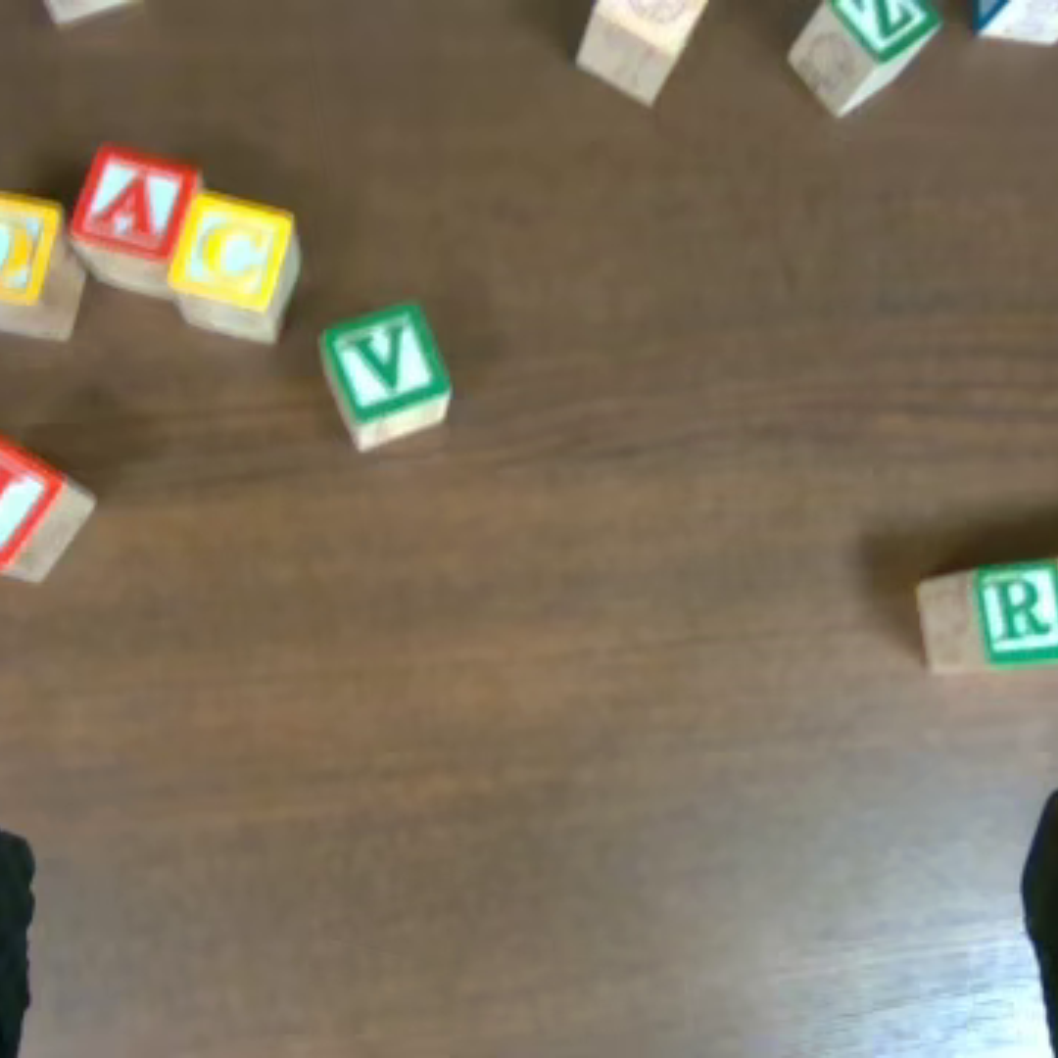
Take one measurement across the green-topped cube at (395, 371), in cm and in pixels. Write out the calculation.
Physical span ≈ 3.2 cm
Opposite edges: (335, 393), (440, 356)
Span in pixels = √((440 − 335)² + (393 − 356)²) = 111 px
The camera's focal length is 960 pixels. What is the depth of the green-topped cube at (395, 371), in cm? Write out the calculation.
Distance = focal length × physical span ÷ span in pixels = 960 × 3.2 ÷ 111 = 27.7 cm
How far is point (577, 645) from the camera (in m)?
0.301
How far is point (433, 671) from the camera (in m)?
0.294
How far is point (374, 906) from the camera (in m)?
0.282
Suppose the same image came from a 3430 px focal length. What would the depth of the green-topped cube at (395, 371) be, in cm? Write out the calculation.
Distance = focal length × physical span ÷ span in pixels = 3430 × 3.2 ÷ 111 = 98.9 cm
